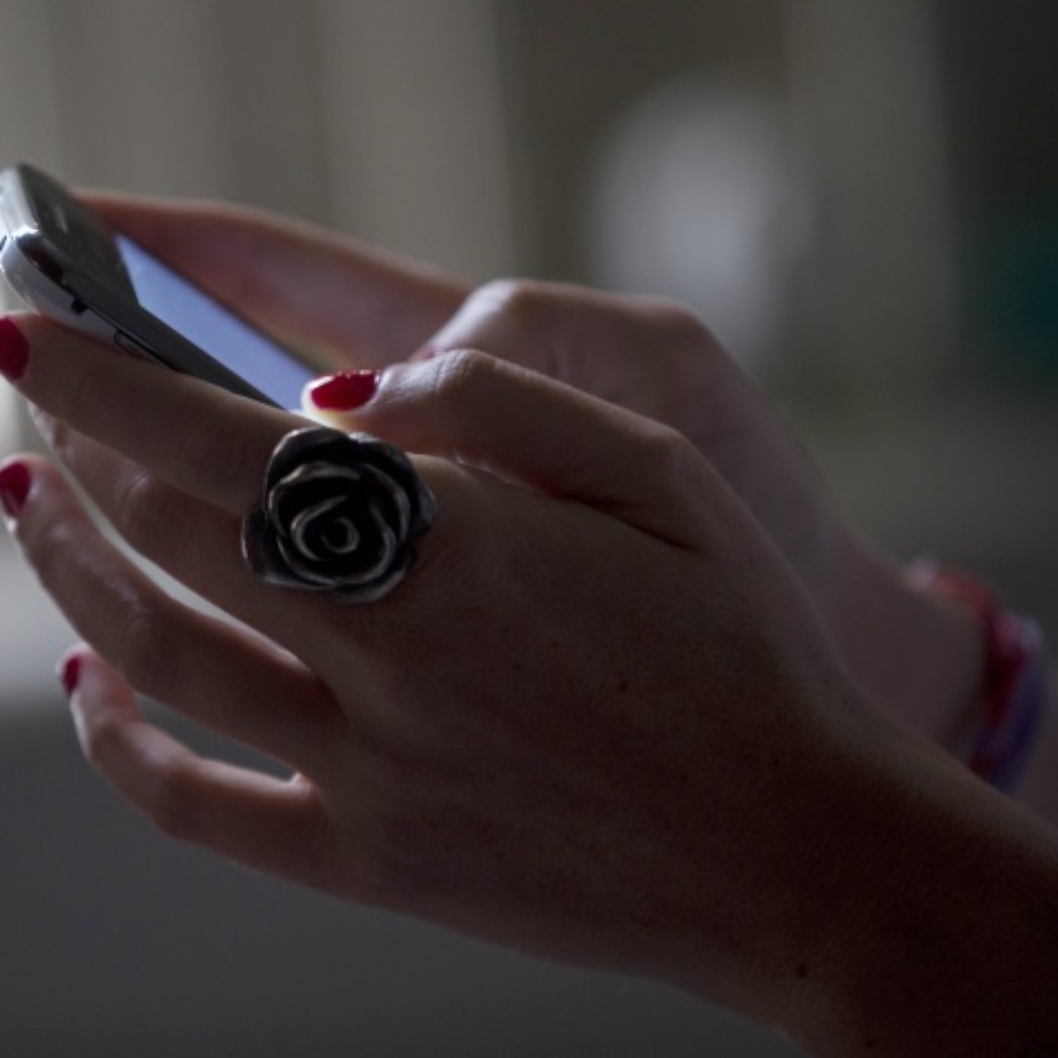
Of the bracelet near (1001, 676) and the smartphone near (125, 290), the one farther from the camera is the bracelet.
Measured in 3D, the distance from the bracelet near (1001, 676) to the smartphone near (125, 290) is 10.6 in.
